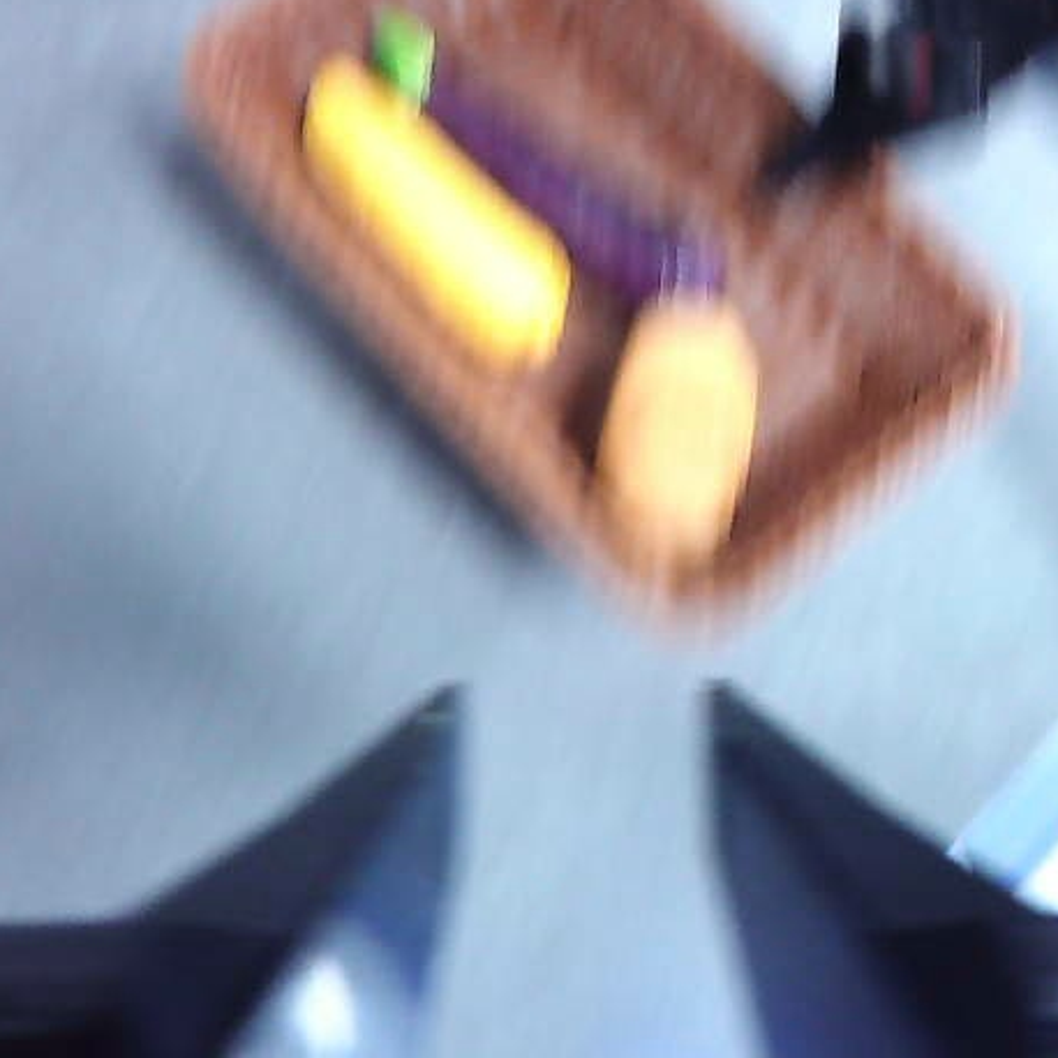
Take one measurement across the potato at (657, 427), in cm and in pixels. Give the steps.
Real size ≈ 6.9 cm
Opposite edges: (603, 416), (750, 446)
Size in pixels = √((750 - 603)² + (446 - 416)²) = 150 px
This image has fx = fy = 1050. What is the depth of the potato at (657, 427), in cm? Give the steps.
Depth = focal length × real size / size in pixels = 1050 × 6.9 / 150 = 48.3 cm
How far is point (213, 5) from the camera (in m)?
0.568
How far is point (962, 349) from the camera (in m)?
0.531
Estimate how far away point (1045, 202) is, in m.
0.757
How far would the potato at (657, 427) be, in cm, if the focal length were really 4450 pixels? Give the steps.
Depth = focal length × real size / size in pixels = 4450 × 6.9 / 150 = 204.7 cm
